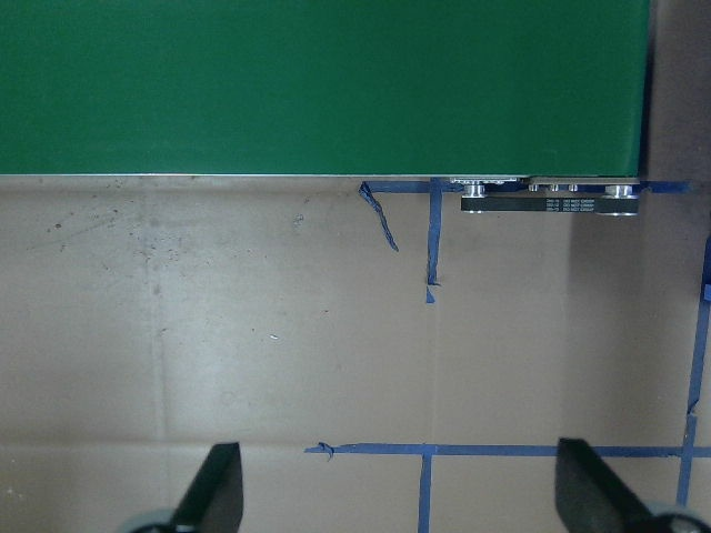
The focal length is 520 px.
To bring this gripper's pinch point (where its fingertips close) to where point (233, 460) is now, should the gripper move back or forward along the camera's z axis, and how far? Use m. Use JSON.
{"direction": "back", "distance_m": 0.022}

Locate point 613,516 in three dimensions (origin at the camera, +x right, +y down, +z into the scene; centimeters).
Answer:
(5.6, 5.4, 11.2)

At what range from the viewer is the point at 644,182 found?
434 mm

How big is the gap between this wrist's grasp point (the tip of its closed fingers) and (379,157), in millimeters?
248

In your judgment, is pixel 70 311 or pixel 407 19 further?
pixel 70 311

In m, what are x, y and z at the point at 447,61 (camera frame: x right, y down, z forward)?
(0.062, -0.142, 0.359)

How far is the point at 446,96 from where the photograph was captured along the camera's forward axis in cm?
36.2

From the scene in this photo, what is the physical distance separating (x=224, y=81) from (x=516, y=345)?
1.060ft

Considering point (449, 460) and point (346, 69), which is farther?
point (449, 460)

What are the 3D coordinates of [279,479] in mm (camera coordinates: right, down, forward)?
(-73, 199, 484)

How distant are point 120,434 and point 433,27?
441mm

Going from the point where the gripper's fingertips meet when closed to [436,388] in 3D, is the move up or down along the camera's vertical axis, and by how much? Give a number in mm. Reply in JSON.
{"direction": "down", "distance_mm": 52}

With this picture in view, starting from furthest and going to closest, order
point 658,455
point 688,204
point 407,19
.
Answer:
point 658,455 > point 688,204 > point 407,19

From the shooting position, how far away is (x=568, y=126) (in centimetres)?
36.3

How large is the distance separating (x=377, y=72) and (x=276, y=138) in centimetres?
8.4

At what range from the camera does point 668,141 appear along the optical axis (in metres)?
0.429

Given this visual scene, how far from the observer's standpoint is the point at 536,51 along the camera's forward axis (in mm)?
357

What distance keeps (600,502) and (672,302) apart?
0.398m

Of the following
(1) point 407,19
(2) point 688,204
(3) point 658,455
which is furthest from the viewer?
(3) point 658,455

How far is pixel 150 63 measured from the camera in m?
0.363

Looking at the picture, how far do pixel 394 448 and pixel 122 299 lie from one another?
281 millimetres

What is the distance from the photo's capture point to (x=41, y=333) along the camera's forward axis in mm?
467

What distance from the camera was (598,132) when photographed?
363 mm

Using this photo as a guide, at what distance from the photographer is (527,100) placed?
36.1cm

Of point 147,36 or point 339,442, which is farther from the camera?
point 339,442

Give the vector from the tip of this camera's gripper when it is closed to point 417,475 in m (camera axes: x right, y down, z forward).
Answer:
(0.043, 0.137, 0.321)

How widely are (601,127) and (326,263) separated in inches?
9.38
